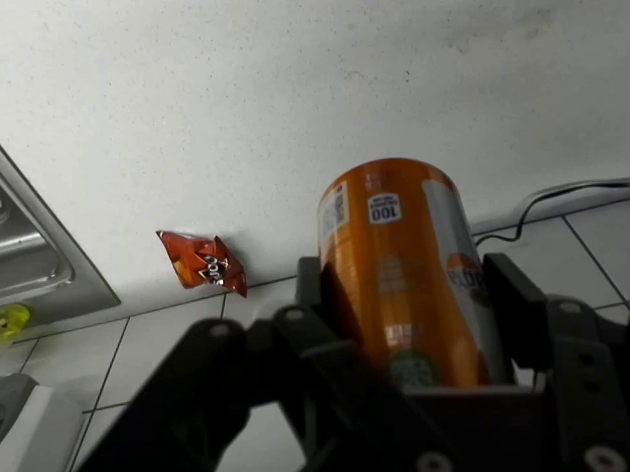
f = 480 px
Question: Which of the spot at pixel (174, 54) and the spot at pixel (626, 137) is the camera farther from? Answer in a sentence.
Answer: Comparing how far the spot at pixel (174, 54) and the spot at pixel (626, 137) are from the camera, the farther is the spot at pixel (626, 137).

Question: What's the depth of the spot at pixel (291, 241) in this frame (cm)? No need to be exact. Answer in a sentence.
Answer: The estimated depth of the spot at pixel (291, 241) from the camera is 83 cm.

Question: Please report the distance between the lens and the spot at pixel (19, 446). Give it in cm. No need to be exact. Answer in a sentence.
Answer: As far as I can tell, the spot at pixel (19, 446) is 64 cm from the camera.

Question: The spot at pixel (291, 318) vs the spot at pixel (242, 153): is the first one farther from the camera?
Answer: nope

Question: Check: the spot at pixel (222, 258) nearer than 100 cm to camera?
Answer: yep

